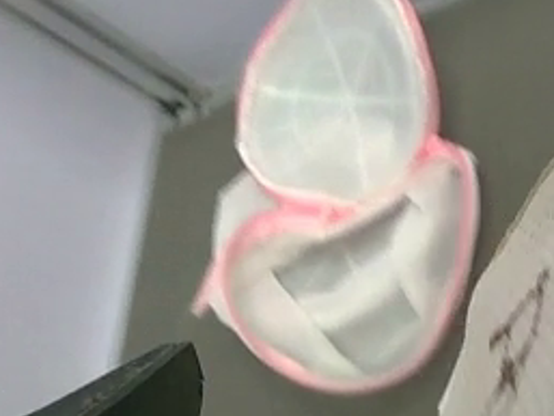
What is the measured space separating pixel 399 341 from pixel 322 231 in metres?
0.096

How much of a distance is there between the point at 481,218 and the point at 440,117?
0.089 metres

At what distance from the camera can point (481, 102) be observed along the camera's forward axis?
0.521 m

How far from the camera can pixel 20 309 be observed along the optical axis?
677 millimetres

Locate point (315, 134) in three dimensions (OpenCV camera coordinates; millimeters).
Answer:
(27, -48, 569)

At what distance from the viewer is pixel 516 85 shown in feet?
1.660

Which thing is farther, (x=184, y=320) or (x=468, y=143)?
(x=184, y=320)

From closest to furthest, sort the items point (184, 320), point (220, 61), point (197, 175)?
point (184, 320) → point (197, 175) → point (220, 61)

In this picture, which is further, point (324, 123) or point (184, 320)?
point (184, 320)

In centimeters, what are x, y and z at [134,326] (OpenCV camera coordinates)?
(-10.9, 9.4, 68.8)

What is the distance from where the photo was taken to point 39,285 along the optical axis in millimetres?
694

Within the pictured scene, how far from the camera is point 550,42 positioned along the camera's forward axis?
19.69 inches

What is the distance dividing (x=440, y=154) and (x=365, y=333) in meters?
0.114

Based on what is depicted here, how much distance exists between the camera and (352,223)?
518 millimetres

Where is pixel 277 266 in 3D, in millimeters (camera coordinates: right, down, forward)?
(1, 37, 542)

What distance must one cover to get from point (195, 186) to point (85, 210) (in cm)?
9.9

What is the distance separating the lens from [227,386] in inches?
22.87

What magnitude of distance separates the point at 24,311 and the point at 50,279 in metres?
0.034

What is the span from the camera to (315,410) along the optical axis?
514mm

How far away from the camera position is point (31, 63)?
740mm

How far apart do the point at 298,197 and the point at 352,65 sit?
0.311 ft

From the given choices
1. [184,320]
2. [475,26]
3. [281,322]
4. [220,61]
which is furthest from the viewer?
[220,61]
